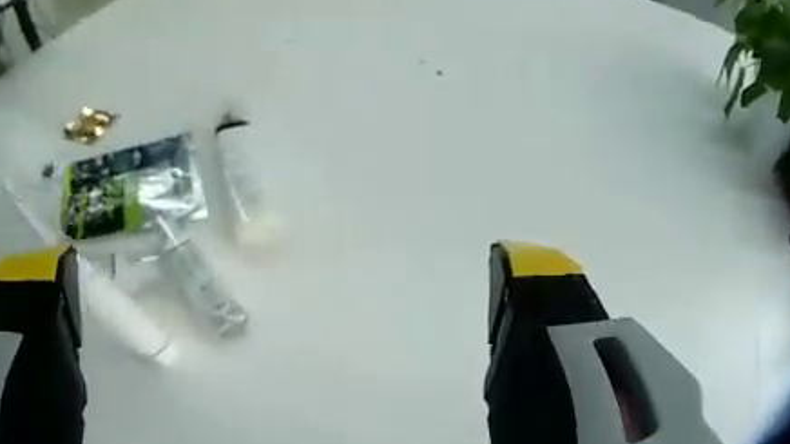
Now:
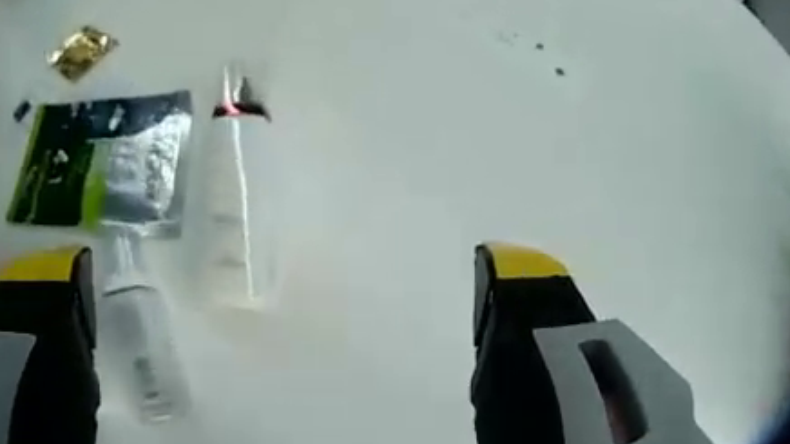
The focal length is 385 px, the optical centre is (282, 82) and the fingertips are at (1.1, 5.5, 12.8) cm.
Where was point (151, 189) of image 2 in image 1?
[178, 197]
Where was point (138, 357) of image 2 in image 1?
[203, 281]
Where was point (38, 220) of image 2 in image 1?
[87, 235]
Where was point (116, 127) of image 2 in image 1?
[139, 164]
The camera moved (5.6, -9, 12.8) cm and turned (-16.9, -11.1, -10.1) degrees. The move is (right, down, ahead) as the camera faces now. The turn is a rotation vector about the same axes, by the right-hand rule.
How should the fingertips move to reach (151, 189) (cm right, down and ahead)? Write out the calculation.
Same point in image 1: (178, 197)
Lens distortion: small
With the camera's turn undone = (178, 197) rotated by (16.9, 11.1, 10.1) degrees = (250, 66)
Shift in y = 66 - 189 = -123 px
Pixels from centre = 66 - 82 = -16 px
Depth = (focal length × move down - pixels from centre × move ahead) / shift = (385 × (-9) - (-16) × 12.8) / (-123) = (-3465 - (-204.8)) / (-123) = -3260.2 / (-123) = 26.5 cm
Right of the camera ≈ -9.7 cm
Down from the camera ≈ 7.9 cm
From the fingertips = (right, down, depth) - fingertips = (-9.7, 7.9, 26.5) - (1.1, 5.5, 12.8) = (-10.8, 2.4, 13.7) cm
Between the fingers? no
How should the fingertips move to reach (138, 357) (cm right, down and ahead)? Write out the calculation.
Same point in image 1: (203, 281)
Lens distortion: too large to triangulate
Estimated depth ≈ 15.9 cm
Right of the camera ≈ -7.9 cm
Down from the camera ≈ 15.0 cm
From the fingertips = (right, down, depth) - fingertips = (-7.9, 15.0, 15.9) - (1.1, 5.5, 12.8) = (-9.0, 9.5, 3.1) cm
Between the fingers? no
